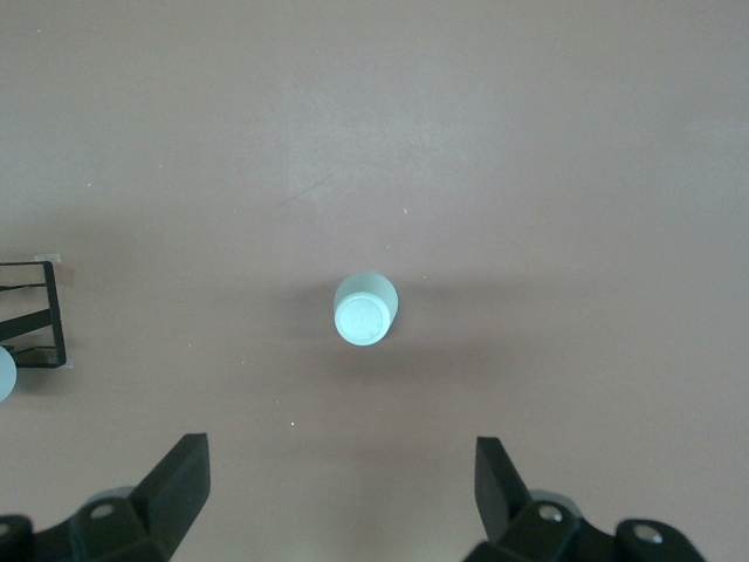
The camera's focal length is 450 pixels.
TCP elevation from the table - 37.8 centimetres
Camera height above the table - 53.0 centimetres
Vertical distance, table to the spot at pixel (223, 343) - 0.0 centimetres
